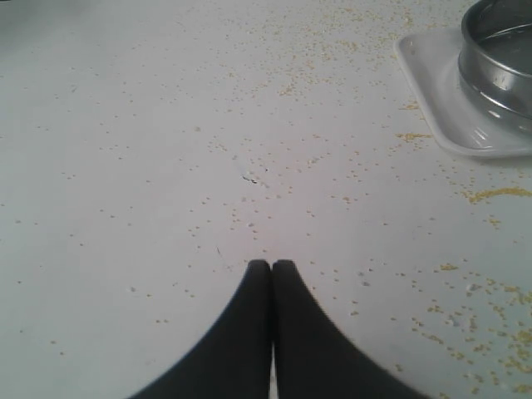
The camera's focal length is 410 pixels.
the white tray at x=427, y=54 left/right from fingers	Right by 6.5 inches
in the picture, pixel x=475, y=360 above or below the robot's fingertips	Below
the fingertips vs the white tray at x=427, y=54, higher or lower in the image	Lower
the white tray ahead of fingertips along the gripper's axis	13.3 inches
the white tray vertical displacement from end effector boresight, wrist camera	Up by 1.8 inches
